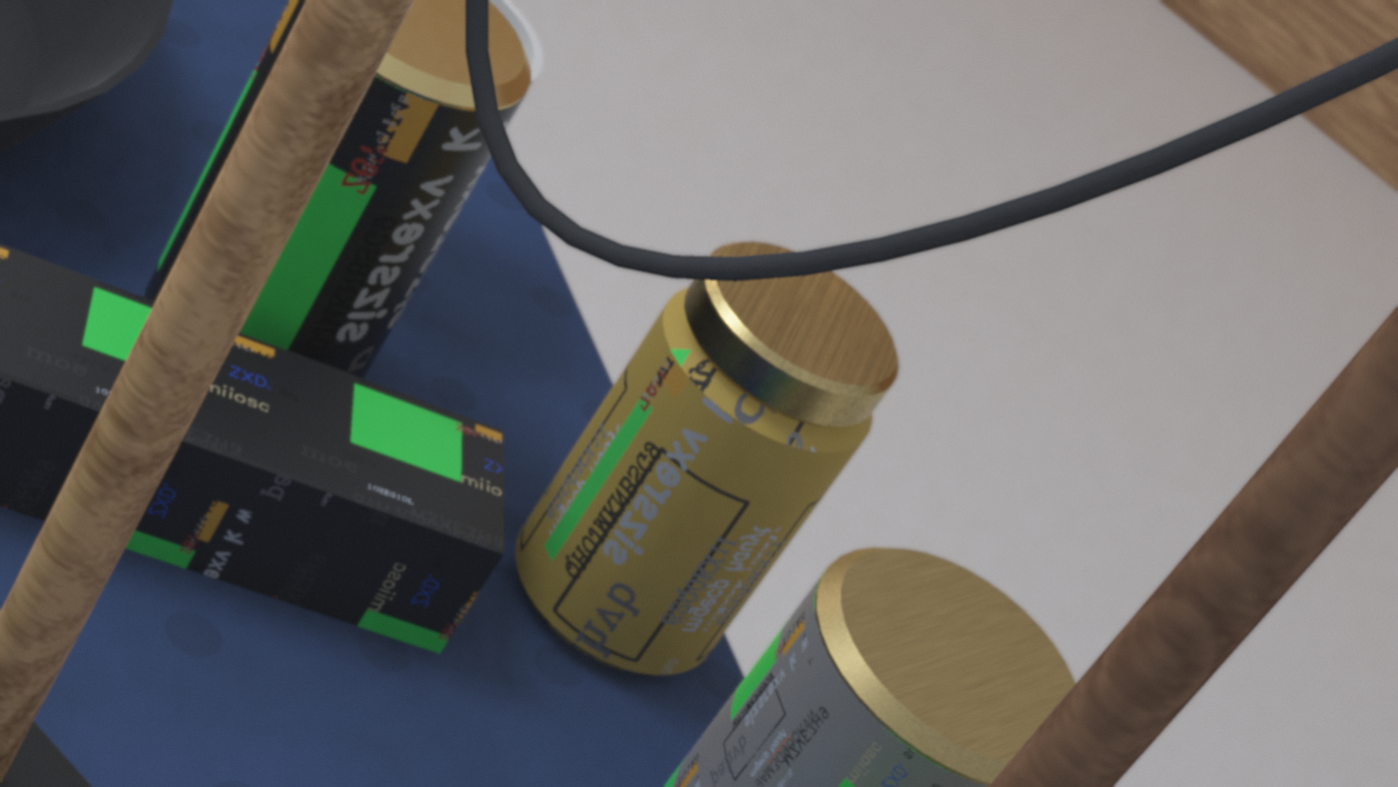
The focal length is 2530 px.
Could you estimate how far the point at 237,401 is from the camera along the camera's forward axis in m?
0.641

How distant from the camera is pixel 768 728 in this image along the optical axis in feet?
1.923

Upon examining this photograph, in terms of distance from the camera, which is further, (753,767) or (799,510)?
(799,510)

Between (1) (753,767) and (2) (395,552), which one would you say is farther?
(2) (395,552)

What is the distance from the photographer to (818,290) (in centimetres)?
67.5

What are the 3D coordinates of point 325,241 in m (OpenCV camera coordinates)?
(-0.098, -0.040, 0.666)

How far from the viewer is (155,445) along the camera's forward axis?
18.80 inches

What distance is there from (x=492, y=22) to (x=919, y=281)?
1.703m

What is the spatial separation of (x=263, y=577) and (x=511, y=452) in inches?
4.80

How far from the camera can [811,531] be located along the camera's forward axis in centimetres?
196.2

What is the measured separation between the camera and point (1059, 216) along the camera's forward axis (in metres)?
2.625

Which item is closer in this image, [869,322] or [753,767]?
[753,767]

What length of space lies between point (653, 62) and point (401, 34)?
1.788 m

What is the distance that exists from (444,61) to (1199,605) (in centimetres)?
33.8

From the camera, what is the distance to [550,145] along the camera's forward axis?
86.88 inches

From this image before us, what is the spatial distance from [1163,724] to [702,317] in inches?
11.44

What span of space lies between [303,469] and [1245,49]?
275.2 cm

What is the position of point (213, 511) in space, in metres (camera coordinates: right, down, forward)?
(-0.122, 0.030, 0.635)

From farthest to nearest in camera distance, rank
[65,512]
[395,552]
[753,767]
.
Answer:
[395,552]
[753,767]
[65,512]

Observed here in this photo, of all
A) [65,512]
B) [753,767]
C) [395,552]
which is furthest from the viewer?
[395,552]

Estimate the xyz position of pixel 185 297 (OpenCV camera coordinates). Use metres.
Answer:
(-0.093, -0.017, 0.458)

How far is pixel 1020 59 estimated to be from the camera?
9.476 ft

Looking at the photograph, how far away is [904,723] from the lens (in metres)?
0.562
